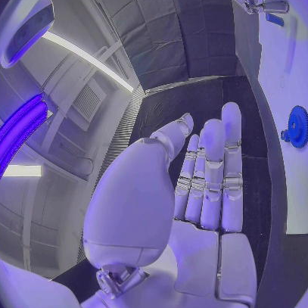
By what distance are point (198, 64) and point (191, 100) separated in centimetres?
44.5

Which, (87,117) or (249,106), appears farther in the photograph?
(87,117)

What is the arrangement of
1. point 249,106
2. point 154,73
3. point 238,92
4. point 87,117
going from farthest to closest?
point 87,117 > point 154,73 > point 238,92 > point 249,106

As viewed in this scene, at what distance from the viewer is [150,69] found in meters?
1.25

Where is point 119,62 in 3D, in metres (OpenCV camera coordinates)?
(-0.936, -1.887, 2.220)

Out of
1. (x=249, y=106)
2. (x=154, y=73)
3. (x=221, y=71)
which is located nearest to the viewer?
(x=249, y=106)

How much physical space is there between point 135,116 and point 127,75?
62.47 inches

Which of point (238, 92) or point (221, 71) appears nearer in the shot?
point (238, 92)

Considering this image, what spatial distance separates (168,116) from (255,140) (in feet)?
2.76

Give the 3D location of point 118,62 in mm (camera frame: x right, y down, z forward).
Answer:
(-950, -1876, 2203)

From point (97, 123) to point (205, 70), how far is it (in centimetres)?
174.9

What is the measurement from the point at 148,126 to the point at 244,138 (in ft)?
3.10

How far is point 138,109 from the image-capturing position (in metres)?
1.45

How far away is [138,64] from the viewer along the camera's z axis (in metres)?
1.22

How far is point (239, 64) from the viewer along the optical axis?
796 millimetres

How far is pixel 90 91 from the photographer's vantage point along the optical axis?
5.021ft

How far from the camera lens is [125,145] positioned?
1203 millimetres

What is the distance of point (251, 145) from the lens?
1.852 feet

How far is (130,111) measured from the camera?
152.4 centimetres

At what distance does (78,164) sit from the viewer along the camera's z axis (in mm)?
1380

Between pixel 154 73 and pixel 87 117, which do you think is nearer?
pixel 154 73

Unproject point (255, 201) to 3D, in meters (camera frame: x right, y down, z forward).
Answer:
(0.686, 0.252, 0.451)

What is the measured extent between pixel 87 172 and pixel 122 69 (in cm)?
222.2
